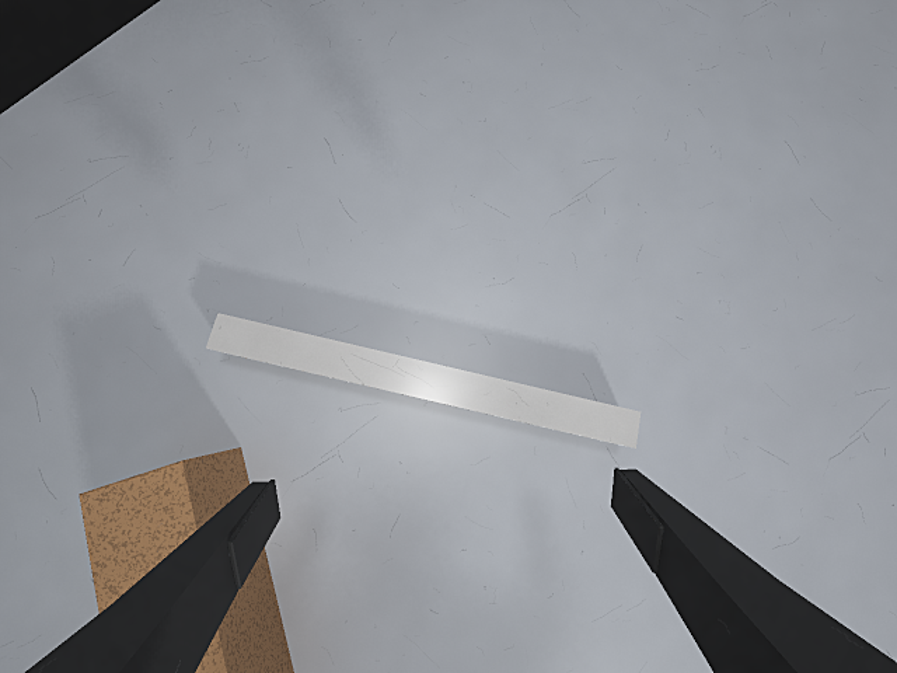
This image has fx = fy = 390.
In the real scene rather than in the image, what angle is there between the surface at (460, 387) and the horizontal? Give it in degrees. 0
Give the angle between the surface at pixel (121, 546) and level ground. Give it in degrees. 0
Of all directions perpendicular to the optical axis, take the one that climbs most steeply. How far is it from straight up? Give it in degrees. 80
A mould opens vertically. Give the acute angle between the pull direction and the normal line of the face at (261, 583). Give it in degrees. 90
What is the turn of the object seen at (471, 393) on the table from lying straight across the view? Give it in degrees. 13
